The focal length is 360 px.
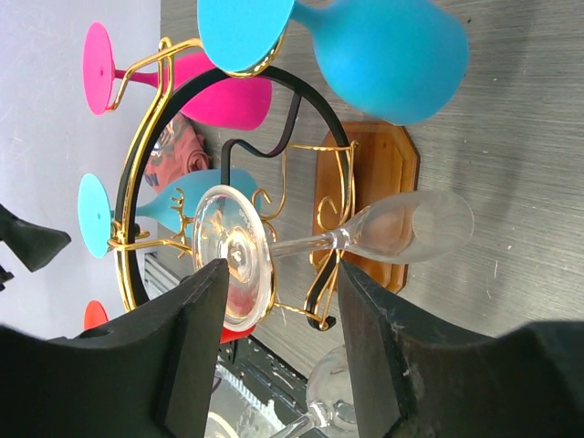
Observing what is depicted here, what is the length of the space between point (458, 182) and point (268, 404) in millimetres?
493

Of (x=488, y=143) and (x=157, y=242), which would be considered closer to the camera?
(x=157, y=242)

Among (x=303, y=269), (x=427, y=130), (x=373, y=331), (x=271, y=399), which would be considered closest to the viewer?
(x=373, y=331)

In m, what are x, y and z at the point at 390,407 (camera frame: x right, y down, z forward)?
(0.021, 0.038, 0.073)

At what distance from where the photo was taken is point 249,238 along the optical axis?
170 millimetres

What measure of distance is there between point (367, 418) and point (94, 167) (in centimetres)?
85.5

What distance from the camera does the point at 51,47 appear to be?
0.682m

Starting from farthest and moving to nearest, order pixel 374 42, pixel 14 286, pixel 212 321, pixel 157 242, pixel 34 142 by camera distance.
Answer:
pixel 14 286
pixel 34 142
pixel 157 242
pixel 374 42
pixel 212 321

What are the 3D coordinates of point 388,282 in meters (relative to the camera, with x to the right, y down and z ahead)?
(0.116, 0.068, 0.410)

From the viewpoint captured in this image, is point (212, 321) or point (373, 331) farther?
point (212, 321)

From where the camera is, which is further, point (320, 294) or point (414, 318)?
point (320, 294)

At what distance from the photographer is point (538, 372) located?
3.5 centimetres

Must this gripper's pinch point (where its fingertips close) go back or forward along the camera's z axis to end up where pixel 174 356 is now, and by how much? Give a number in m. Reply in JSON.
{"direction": "back", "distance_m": 0.072}

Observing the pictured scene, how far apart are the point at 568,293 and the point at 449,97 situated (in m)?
0.199

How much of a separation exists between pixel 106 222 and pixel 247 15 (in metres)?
0.217

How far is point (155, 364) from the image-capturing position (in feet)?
0.218

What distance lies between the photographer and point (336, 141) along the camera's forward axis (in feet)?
1.418

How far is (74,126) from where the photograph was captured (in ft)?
2.449

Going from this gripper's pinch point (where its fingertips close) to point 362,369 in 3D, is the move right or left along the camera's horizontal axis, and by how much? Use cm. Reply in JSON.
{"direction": "right", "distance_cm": 2.3}

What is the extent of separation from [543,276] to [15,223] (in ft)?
1.792

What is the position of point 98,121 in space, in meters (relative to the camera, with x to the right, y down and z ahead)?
(-0.412, -0.221, 0.774)

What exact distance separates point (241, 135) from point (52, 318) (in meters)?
0.643

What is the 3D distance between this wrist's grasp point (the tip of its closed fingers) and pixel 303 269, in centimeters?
38.0

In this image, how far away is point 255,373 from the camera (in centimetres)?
64.5

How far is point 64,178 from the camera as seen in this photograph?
76.1 centimetres

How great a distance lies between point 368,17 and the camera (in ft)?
0.652

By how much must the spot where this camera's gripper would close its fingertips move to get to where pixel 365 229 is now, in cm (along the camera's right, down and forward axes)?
(5.1, -1.4, 7.6)
